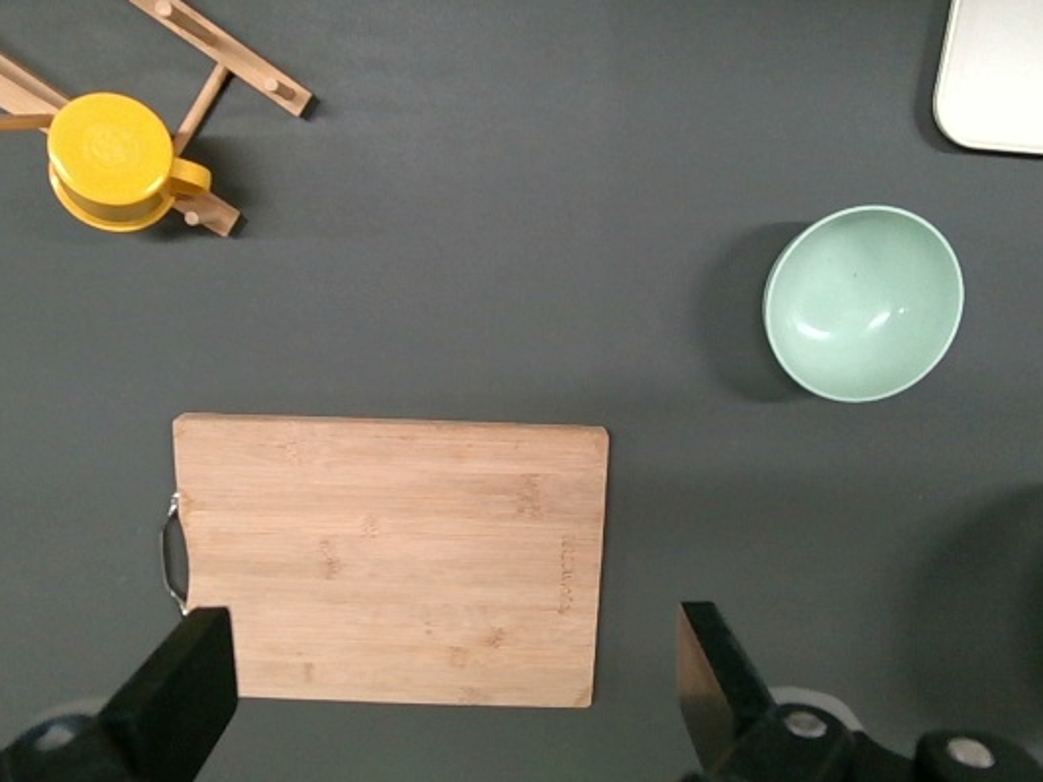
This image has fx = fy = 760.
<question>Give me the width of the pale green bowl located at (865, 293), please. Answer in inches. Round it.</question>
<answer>approx. 5 in</answer>
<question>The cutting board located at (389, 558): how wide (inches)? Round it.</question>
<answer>approx. 13 in</answer>
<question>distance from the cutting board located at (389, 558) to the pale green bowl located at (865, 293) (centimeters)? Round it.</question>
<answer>approx. 41 cm</answer>
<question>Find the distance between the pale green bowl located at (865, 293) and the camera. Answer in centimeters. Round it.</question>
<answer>approx. 55 cm</answer>
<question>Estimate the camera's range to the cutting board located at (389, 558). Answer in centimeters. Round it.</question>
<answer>approx. 60 cm</answer>
